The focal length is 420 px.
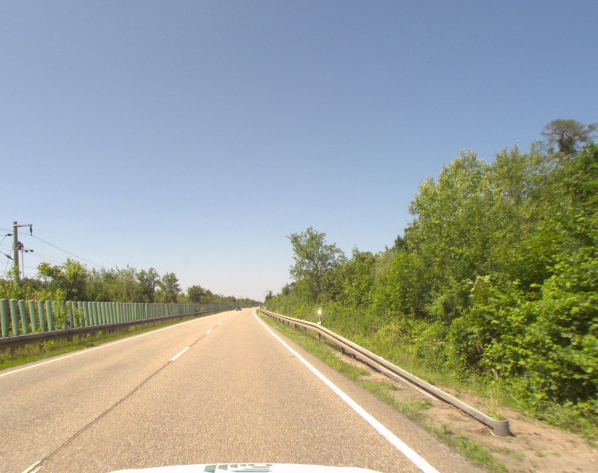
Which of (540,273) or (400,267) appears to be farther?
(400,267)

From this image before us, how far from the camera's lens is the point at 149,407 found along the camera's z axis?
19.2 ft

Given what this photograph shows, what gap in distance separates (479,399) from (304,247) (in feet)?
92.4

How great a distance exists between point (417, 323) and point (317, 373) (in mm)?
7687

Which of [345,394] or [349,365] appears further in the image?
[349,365]

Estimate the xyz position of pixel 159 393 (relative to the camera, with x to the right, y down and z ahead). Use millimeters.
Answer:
(-2489, 2711, 6905)

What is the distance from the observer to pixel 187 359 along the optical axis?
11.7m

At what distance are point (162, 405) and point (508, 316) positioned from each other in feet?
23.2

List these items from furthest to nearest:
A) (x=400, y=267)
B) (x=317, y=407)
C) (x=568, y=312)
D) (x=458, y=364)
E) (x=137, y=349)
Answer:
(x=400, y=267) → (x=137, y=349) → (x=458, y=364) → (x=568, y=312) → (x=317, y=407)

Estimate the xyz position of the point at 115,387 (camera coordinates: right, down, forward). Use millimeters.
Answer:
(-3588, 2861, 7462)

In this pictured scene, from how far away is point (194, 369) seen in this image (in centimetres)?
983

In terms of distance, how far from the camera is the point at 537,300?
871 centimetres

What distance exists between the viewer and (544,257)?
9913 millimetres

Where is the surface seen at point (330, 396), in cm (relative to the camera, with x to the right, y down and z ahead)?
(50, 263, 693)

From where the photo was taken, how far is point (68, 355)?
506 inches

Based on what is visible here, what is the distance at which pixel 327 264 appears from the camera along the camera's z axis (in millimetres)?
36519

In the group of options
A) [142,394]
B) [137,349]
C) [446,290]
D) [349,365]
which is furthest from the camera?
[137,349]

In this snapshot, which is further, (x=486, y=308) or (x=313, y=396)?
(x=486, y=308)

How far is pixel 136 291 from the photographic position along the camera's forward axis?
40.3 metres

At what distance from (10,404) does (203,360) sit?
587 centimetres

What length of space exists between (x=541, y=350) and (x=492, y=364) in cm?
227

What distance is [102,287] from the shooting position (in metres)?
28.8

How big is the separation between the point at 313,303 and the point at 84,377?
93.3 feet
